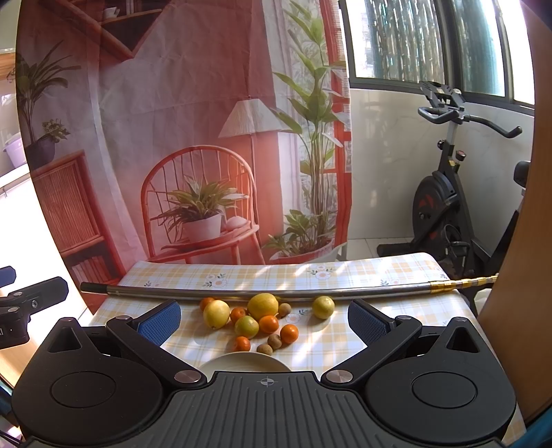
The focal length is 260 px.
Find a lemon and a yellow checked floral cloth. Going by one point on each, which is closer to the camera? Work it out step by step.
Lemon: pixel (263, 305), depth: about 50.9 cm
Yellow checked floral cloth: pixel (324, 344), depth: about 45.3 cm
Compare the depths: 45.3 < 50.9
Answer: yellow checked floral cloth
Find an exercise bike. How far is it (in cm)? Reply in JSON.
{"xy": [432, 221], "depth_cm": 113.7}
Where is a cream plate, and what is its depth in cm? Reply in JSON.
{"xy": [238, 361], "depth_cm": 42.2}
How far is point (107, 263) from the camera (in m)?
0.755
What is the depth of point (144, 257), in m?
0.830
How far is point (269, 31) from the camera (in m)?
0.678
